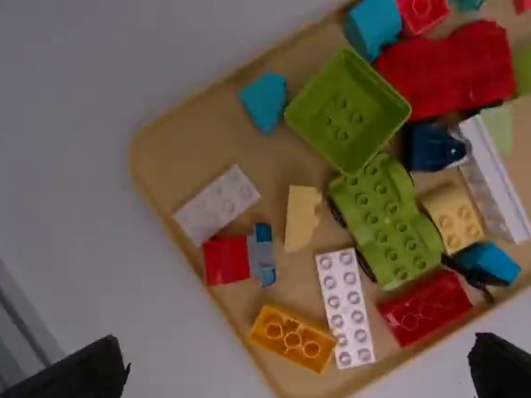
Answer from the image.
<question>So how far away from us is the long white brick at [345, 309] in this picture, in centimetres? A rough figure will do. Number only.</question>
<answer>29</answer>
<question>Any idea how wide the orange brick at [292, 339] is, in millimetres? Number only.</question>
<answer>34</answer>
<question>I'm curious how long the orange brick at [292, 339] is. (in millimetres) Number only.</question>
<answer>65</answer>
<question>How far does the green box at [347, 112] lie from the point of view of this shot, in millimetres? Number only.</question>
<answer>260</answer>
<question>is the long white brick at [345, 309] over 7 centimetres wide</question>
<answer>no</answer>
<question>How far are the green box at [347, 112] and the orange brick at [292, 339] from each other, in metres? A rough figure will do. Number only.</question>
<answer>0.17</answer>
